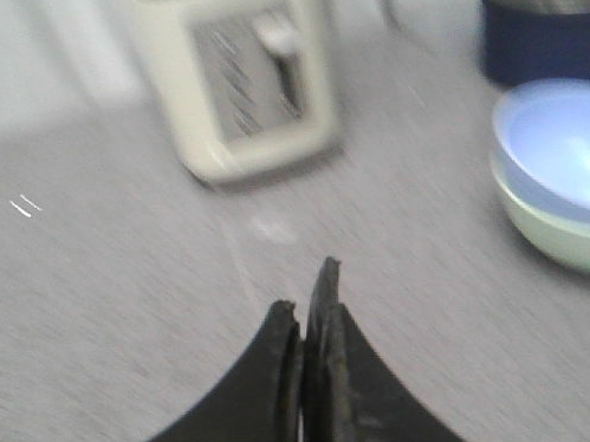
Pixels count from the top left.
Relative to the camera, the point at <378, 333> sits at a depth of 14.4 inches.
Comparing the point at <310, 155> and the point at <393, 227>, the smaller distance from the camera belongs to the point at <393, 227>.
The point at <386, 215> sits 18.1 inches from the camera.
